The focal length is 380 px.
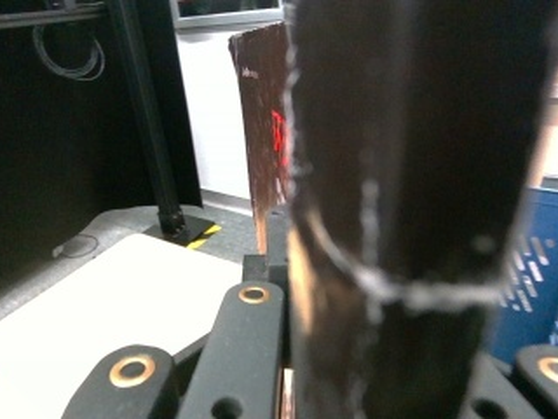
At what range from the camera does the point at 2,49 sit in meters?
1.290

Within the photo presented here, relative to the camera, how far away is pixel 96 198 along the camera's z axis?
1.777m

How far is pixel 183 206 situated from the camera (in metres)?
2.162

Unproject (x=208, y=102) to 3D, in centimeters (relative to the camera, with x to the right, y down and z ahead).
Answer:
(-34.8, -52.9, 185.9)

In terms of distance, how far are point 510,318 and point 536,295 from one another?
3.9 centimetres

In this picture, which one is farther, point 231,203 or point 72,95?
point 231,203

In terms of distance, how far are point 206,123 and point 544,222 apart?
1.761 meters

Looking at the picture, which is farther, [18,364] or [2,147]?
[2,147]

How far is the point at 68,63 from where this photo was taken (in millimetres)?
1492

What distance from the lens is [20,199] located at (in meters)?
1.469

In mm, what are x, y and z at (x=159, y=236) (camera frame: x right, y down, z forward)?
(-603, 136, 1897)

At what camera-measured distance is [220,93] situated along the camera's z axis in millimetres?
1807

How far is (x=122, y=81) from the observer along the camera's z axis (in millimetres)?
1639

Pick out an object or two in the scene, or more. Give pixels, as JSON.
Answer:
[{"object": "book", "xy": [389, 175]}]

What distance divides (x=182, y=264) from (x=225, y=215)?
4.534ft

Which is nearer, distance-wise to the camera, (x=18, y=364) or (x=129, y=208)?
(x=18, y=364)

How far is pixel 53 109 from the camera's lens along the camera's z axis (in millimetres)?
1493

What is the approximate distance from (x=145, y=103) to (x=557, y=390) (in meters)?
1.732
